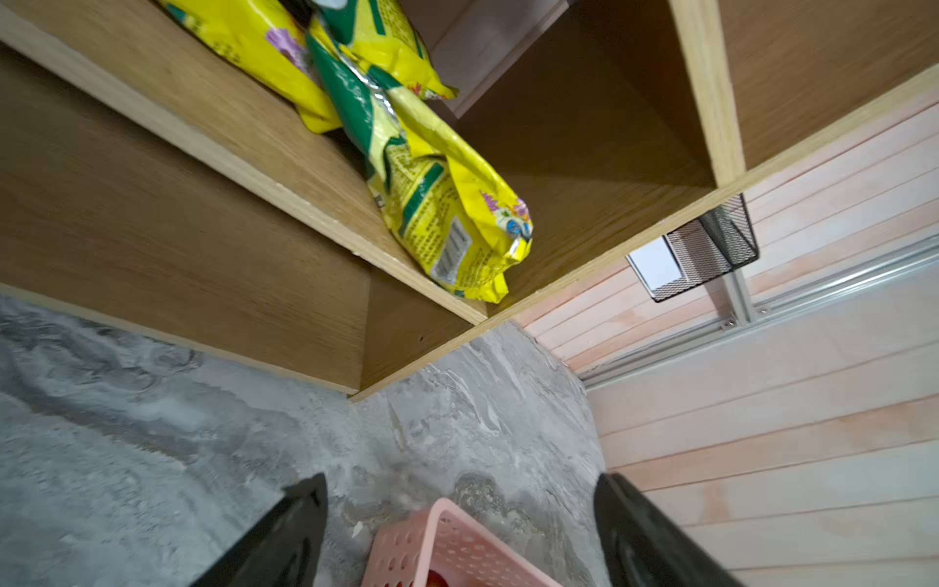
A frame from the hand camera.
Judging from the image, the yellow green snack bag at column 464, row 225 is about eleven centimetres long.
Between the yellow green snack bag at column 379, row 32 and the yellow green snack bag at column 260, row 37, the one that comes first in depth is the yellow green snack bag at column 260, row 37.
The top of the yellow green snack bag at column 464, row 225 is twenty-four centimetres above the floor.
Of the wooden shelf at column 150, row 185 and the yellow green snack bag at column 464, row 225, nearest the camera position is the yellow green snack bag.
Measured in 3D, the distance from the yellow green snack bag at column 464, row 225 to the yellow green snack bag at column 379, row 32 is ten centimetres.
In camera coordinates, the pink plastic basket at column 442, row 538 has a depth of twenty-seven centimetres.
